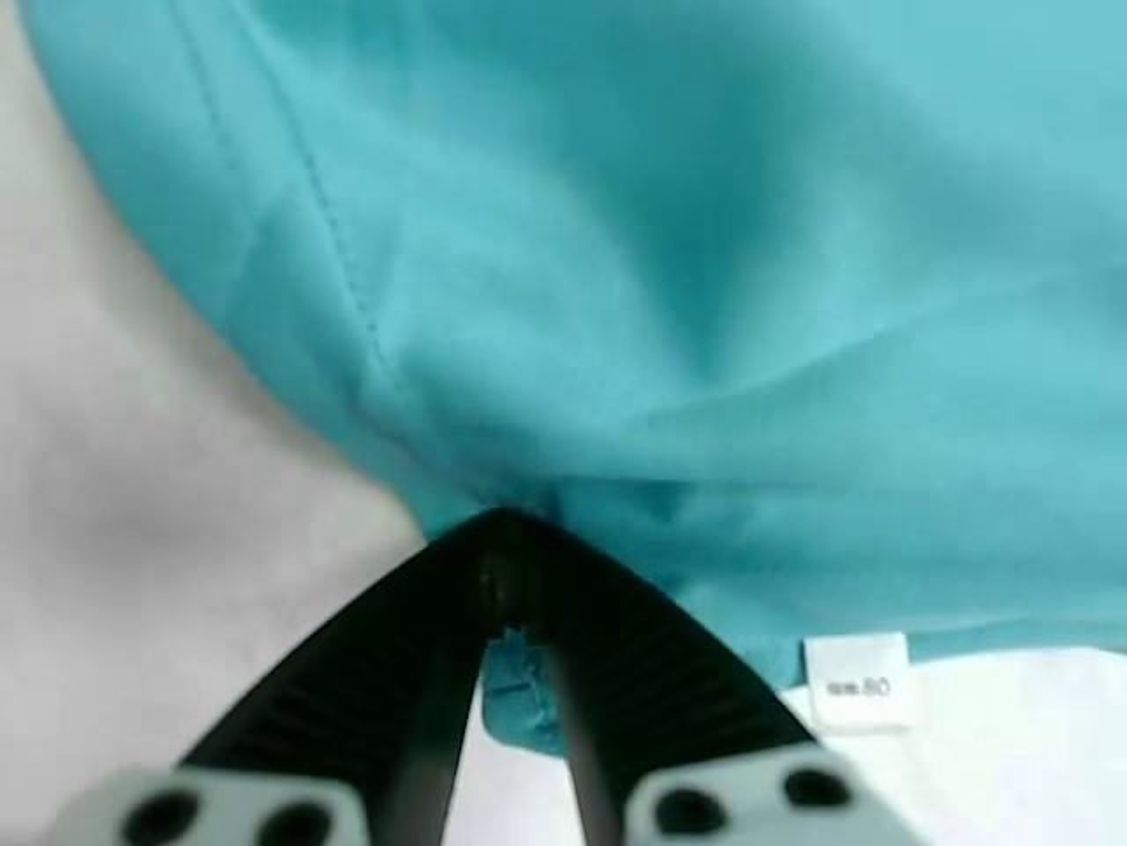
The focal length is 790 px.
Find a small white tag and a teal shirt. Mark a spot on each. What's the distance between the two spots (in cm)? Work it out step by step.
Small white tag: pixel (856, 681), depth ≈ 13.7 cm
Teal shirt: pixel (705, 265), depth ≈ 12.0 cm
Offset in the image plane ≈ 7.4 cm
Depth offset = 13.7 - 12.0 = 1.7 cm
Total distance = sqrt(offset in the image plane^2 + depth offset^2) = sqrt(7.4^2 + 1.7^2) = 7.6 cm
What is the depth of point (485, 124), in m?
0.113
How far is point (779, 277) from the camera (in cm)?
12.0
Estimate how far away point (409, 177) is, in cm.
11.3
